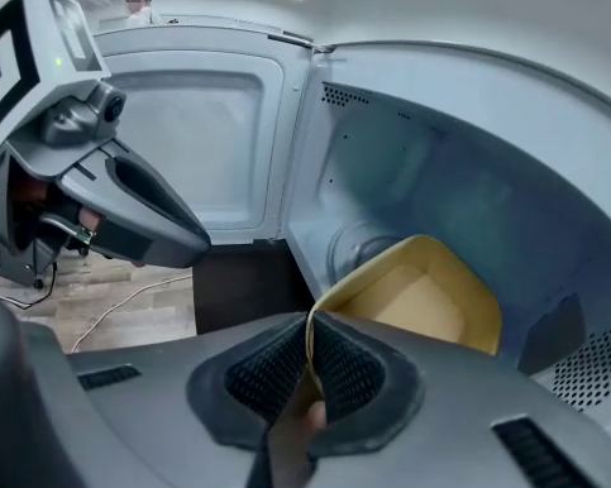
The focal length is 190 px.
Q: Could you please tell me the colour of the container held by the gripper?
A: The container is yellow.
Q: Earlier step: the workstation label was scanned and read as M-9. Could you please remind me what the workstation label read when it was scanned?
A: The workstation label read M-9.
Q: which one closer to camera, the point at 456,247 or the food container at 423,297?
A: The food container at 423,297 is closest.
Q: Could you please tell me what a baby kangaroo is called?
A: A joey.
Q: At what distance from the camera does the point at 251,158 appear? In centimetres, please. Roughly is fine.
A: Its depth is about 19 centimetres.
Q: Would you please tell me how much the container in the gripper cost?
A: Sorry, I can't tell from the photo.
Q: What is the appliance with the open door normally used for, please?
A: Heating food.
